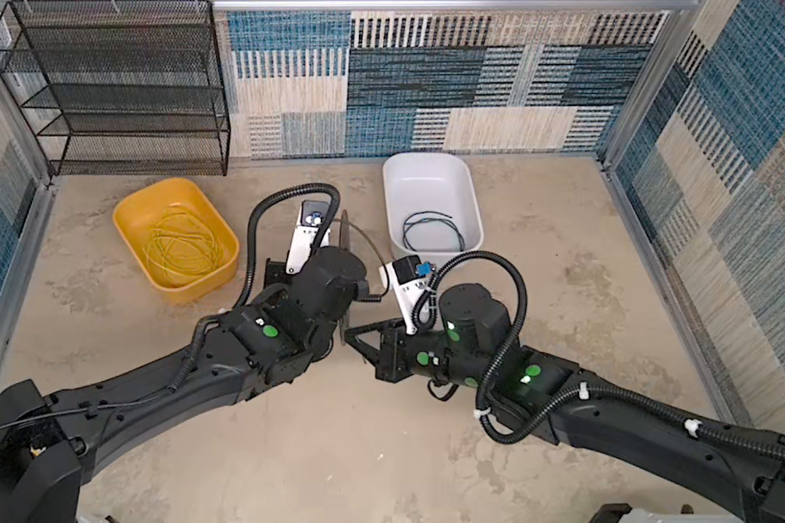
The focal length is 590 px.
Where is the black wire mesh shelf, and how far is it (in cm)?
(106, 86), 112.6 cm
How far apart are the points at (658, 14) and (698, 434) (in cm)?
83.4
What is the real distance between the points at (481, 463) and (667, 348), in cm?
38.7
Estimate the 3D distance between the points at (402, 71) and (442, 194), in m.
0.253
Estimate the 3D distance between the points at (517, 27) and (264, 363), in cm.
81.9
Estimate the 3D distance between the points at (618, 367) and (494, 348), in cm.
45.9
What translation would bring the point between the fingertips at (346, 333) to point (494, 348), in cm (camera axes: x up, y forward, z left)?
1.9, -17.6, -14.0
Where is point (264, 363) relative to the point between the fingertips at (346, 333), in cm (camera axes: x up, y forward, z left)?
1.7, -23.2, 9.4
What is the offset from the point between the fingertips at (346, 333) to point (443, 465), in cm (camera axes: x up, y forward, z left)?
-20.0, 5.8, -14.2
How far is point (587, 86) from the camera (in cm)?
116.3
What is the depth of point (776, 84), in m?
0.842
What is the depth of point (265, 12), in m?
1.024
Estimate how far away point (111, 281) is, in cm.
104.3
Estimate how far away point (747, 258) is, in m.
0.906
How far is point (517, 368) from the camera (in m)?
0.631
